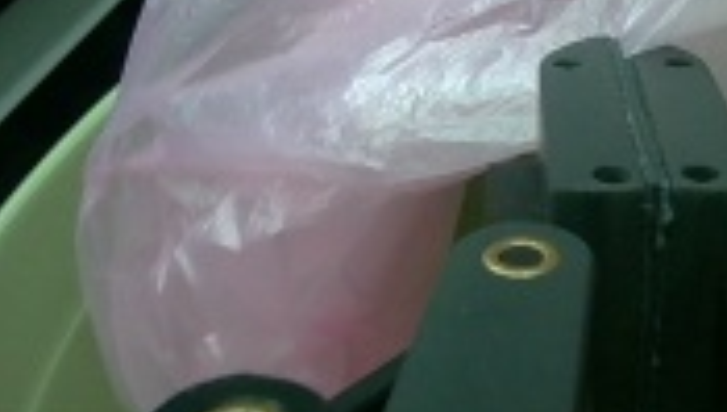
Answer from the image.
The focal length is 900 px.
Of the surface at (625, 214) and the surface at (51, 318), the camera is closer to the surface at (625, 214).
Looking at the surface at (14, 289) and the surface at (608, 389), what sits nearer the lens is the surface at (608, 389).
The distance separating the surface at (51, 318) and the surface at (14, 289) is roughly 0.012 meters.
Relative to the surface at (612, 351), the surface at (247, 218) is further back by 0.069 meters.
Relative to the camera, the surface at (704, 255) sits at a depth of 0.082 meters.
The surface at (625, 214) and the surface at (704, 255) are 0.009 meters apart.
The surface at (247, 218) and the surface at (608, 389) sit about 0.081 meters from each other.
